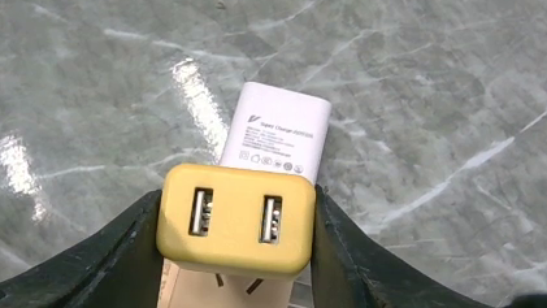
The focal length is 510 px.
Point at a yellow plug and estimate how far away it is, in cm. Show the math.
Position in the image: (228, 221)
Endpoints: (230, 273), (242, 170)
Size in pixels = sqrt((242 - 230)**2 + (273 - 170)**2) = 104 px
Actual size ~ 2.6 cm
Depth = focal length * actual size / size in pixels = 510 * 2.6 / 104 = 12.8 cm
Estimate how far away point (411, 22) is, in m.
0.286
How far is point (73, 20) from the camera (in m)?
0.289
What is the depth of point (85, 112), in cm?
27.3
